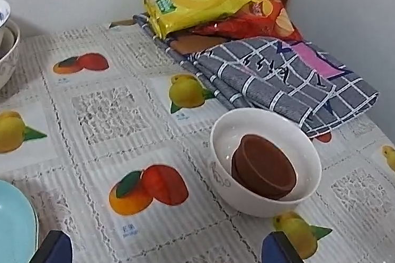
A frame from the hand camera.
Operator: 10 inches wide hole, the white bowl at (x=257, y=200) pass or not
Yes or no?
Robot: Yes
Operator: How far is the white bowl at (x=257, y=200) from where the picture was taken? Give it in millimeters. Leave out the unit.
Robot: 273
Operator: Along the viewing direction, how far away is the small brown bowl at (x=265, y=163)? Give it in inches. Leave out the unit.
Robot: 12.3
